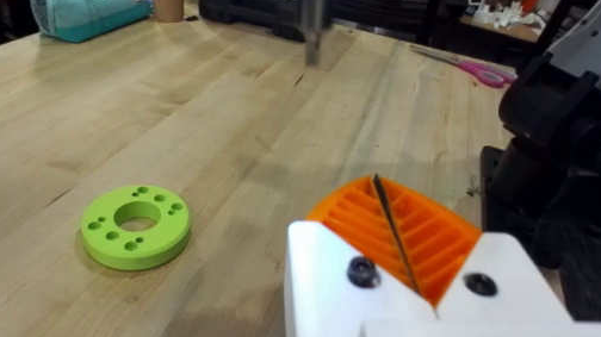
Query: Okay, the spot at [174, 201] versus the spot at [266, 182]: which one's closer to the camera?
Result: spot at [174, 201]
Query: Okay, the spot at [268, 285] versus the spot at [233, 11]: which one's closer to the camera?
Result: spot at [268, 285]
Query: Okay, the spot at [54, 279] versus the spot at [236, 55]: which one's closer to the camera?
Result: spot at [54, 279]
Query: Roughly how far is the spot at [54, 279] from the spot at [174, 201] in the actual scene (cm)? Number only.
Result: 11.0
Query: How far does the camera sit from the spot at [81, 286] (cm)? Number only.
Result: 31.3
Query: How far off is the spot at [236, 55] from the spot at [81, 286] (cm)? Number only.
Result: 49.9
